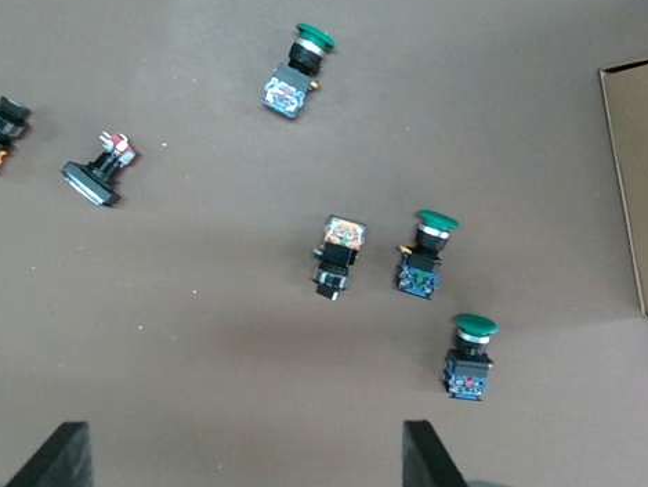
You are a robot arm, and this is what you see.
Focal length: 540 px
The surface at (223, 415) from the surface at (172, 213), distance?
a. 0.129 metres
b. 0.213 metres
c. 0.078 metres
b
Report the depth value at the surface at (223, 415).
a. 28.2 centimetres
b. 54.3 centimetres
b
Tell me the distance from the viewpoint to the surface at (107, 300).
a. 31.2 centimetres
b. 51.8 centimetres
b
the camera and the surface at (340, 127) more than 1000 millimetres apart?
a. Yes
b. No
b
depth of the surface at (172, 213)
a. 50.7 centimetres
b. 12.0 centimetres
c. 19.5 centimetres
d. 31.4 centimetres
a
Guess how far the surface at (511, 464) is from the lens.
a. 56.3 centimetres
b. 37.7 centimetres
a
